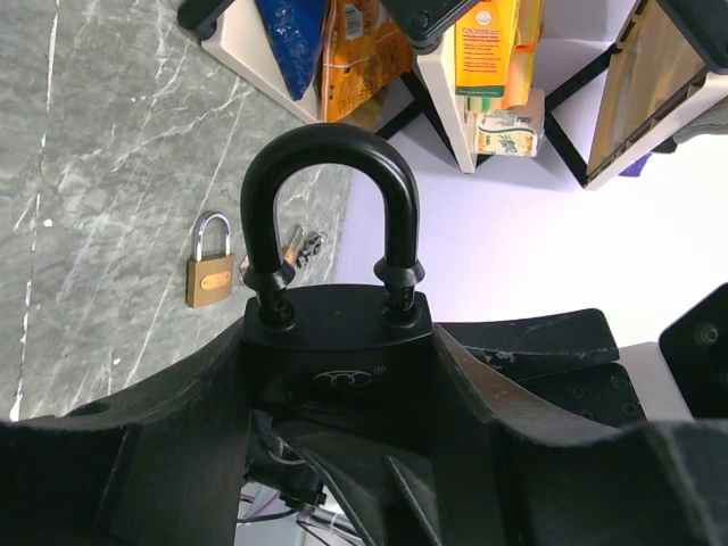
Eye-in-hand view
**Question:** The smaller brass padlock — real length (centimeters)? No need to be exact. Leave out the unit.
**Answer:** 10

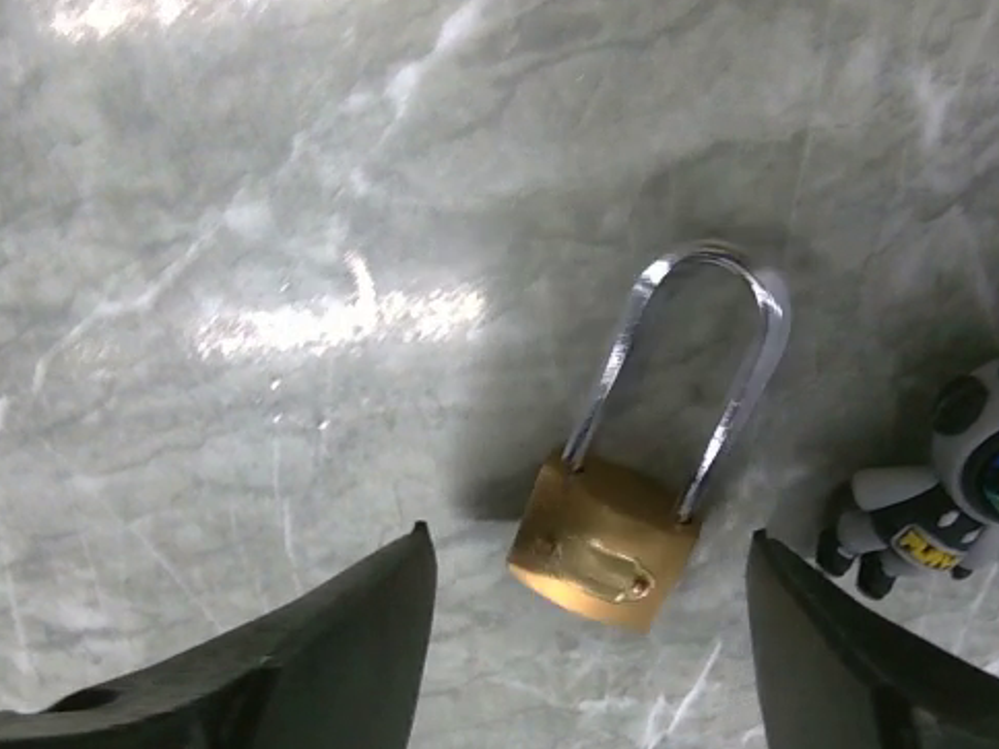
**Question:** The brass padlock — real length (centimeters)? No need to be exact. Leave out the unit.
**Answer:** 7

